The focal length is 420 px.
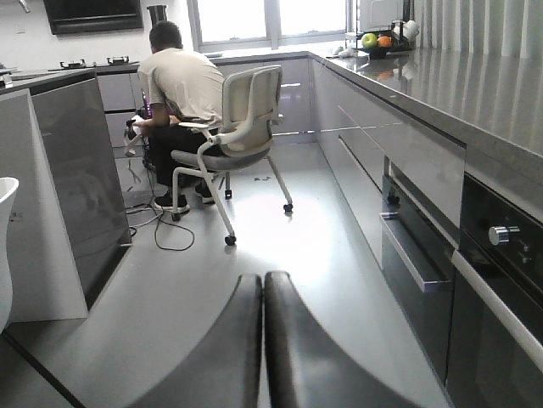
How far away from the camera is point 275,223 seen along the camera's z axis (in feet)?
7.70

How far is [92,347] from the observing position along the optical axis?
1.53m

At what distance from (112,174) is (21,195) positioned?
589 mm

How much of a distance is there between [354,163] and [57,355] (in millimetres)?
1473

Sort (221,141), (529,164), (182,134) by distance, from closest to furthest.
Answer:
(529,164)
(221,141)
(182,134)

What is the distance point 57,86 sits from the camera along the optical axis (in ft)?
5.20

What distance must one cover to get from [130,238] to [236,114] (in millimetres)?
889

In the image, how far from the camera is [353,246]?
6.651ft

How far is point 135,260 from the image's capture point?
2.10m

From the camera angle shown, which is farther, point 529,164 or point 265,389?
point 529,164

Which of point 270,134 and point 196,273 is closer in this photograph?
point 196,273

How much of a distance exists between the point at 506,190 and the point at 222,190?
2291 millimetres

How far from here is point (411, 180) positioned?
1169 millimetres

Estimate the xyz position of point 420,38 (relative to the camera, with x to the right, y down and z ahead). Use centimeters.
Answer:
(101.2, -94.8, 270.1)

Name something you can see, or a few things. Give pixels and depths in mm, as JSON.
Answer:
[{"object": "floor", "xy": [314, 246], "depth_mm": 2063}]

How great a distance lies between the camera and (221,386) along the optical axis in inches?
2.59

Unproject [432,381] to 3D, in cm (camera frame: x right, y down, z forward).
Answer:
(50.0, 57.2, 124.5)

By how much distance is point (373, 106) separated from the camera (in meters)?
1.50
